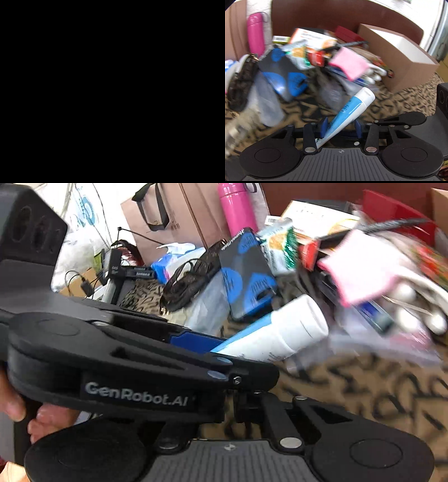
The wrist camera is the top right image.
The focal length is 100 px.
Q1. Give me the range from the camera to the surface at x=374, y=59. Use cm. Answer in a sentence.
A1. From where the picture was taken, the surface at x=374, y=59 is about 21.1 centimeters away.

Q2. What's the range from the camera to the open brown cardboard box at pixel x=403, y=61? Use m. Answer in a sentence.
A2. The distance between the lens and the open brown cardboard box at pixel x=403, y=61 is 0.217 meters.

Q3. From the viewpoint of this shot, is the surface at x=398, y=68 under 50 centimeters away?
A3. yes

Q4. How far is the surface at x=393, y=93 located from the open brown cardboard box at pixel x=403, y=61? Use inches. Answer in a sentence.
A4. The Euclidean distance from the surface at x=393, y=93 to the open brown cardboard box at pixel x=403, y=61 measures 4.1 inches.

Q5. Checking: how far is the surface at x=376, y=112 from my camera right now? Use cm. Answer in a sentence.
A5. In camera coordinates, the surface at x=376, y=112 has a depth of 22.3 centimeters.

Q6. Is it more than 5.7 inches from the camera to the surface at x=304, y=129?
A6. no

